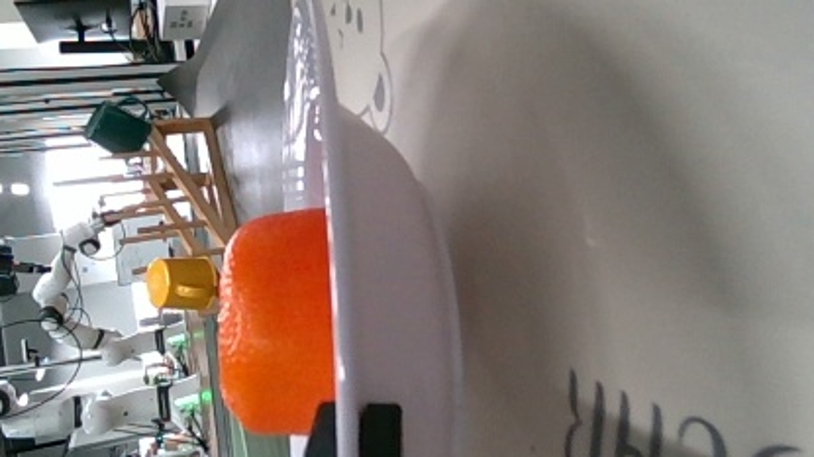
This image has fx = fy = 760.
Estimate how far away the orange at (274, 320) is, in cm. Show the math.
Real span ≈ 5.9 cm
Edge pixels: (270, 215), (279, 433)
Span in the image = √((279 − 270)² + (433 − 215)²) = 218 px
Distance from the camera = focal length × real span ÷ span in the image = 760 × 5.9 ÷ 218 = 20.6 cm
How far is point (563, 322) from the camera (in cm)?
18.4
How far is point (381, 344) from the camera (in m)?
0.158
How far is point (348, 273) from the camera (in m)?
0.152
